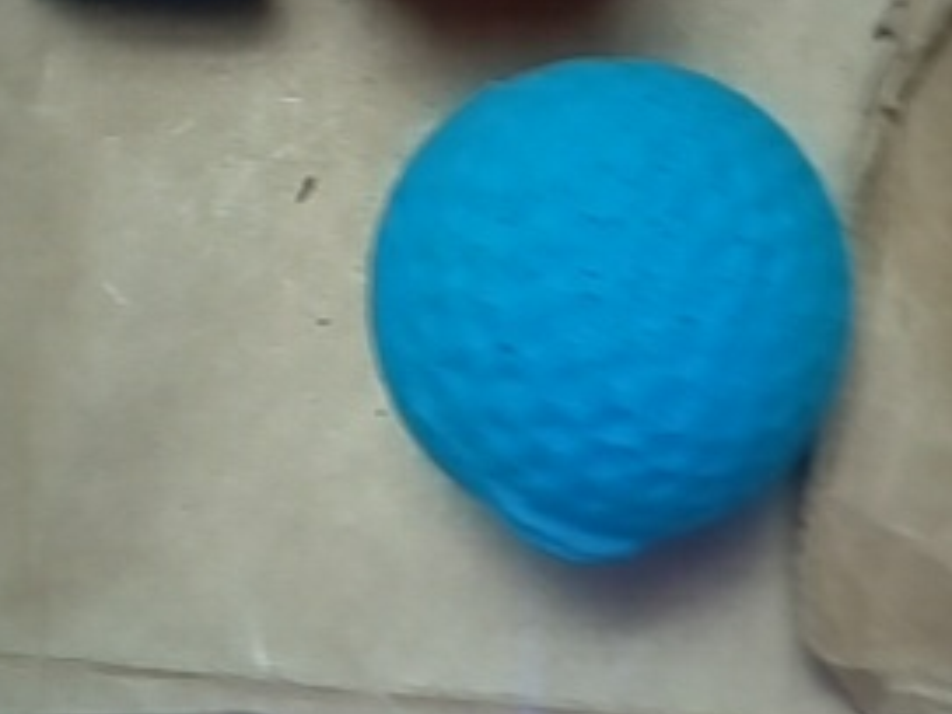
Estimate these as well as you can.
is the blue ball at pixel column 610, row 250 thinner than 0.72 in across Answer: no
Estimate depth: the blue ball at pixel column 610, row 250. Answer: 3.3 in
